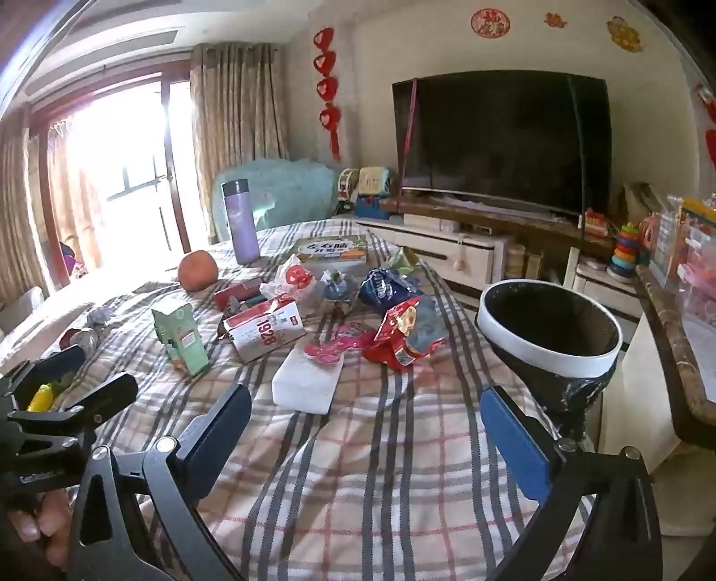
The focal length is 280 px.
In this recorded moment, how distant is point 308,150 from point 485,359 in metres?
2.616

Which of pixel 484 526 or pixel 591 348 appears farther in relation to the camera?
pixel 591 348

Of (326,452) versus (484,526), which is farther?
(326,452)

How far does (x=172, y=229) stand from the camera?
289.6 cm

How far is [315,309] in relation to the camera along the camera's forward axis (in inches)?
15.06

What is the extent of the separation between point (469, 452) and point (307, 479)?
0.121 metres

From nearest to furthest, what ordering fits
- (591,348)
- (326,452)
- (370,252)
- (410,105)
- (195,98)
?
(326,452) < (591,348) < (370,252) < (410,105) < (195,98)

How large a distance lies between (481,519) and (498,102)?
149.3 cm

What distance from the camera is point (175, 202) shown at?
194.4 centimetres

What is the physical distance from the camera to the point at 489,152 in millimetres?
1121

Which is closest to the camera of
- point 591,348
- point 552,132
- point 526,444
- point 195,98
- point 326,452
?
point 526,444

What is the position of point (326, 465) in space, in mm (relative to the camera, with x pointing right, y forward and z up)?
(-27, 179, -118)

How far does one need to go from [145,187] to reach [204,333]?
3788 millimetres

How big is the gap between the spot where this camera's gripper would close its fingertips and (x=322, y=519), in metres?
0.107

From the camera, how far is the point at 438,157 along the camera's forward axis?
1.337 m

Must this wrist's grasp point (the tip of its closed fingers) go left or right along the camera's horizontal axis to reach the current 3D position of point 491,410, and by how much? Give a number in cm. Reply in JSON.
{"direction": "right", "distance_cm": 4.8}

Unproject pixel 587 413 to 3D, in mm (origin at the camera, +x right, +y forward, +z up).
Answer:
(238, 204, -114)

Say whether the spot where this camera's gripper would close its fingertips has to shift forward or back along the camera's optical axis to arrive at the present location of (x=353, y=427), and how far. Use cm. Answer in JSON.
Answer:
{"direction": "forward", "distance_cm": 8.1}

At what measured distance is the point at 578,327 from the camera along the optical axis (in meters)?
0.321

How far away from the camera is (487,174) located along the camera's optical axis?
1.199m

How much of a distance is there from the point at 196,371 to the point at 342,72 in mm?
2259

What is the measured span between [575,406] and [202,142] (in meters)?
2.742

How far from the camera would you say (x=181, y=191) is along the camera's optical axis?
6.365 feet

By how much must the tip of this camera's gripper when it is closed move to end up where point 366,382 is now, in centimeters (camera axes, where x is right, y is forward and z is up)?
(0.1, 12.6, -3.6)

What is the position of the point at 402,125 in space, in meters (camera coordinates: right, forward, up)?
(0.226, 1.325, 1.043)

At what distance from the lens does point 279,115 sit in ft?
7.211
